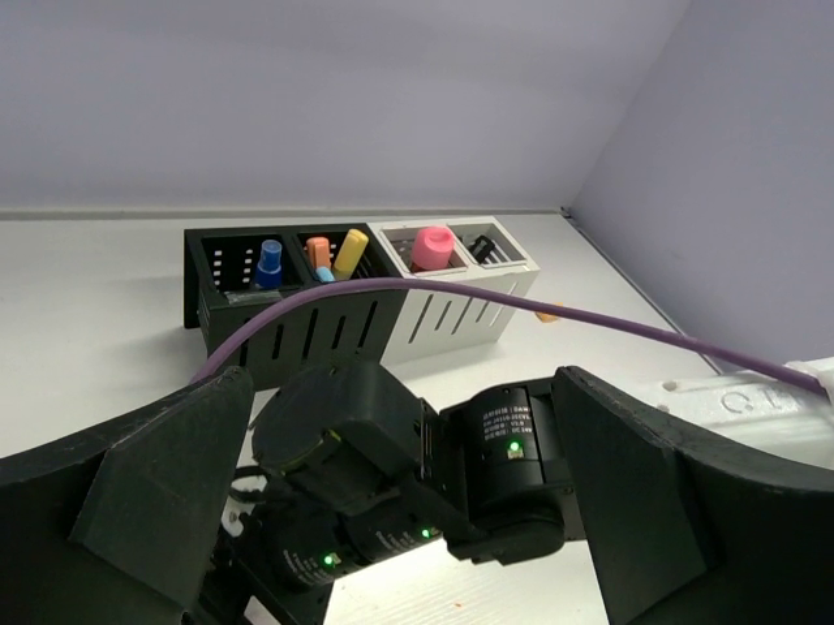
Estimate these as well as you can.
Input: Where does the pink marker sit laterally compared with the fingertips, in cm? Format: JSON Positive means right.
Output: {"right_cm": 2.0}
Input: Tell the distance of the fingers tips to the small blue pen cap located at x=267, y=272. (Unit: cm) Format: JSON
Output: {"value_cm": 33.3}
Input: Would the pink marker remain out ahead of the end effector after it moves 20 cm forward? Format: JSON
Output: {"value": true}
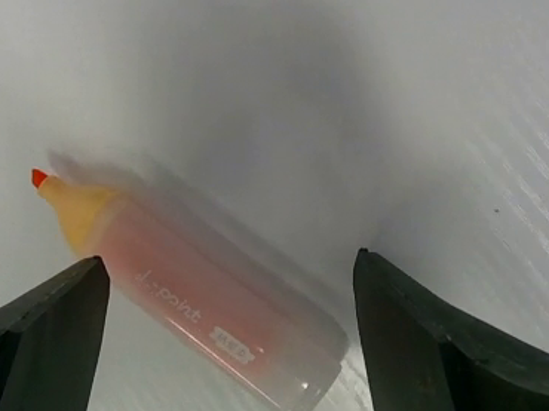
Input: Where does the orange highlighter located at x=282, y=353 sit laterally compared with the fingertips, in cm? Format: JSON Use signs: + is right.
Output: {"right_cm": 1.4}
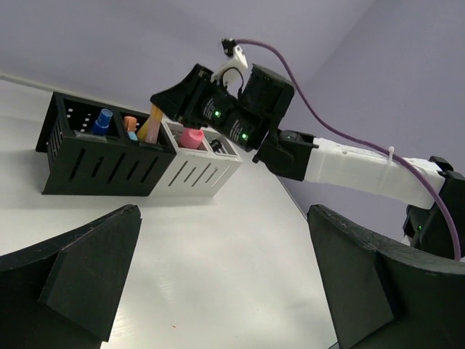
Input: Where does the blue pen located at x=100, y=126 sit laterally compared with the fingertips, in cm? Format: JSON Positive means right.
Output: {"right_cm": -20.2}
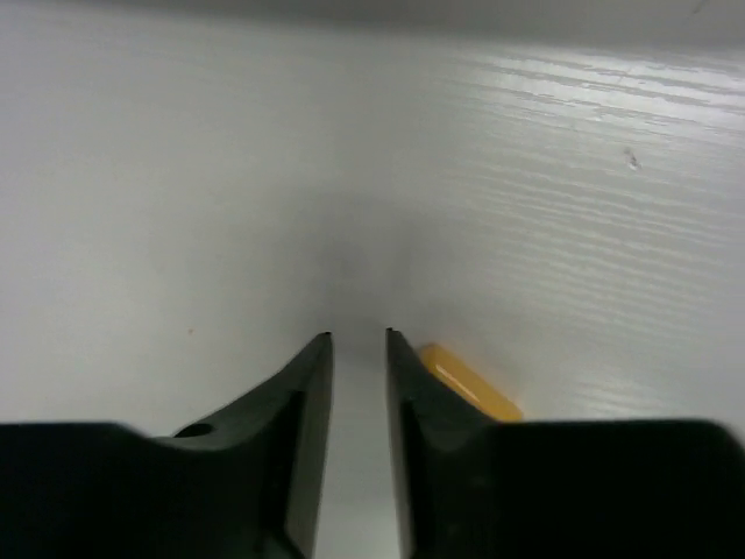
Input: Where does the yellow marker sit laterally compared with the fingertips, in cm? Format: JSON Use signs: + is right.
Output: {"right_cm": 3.3}
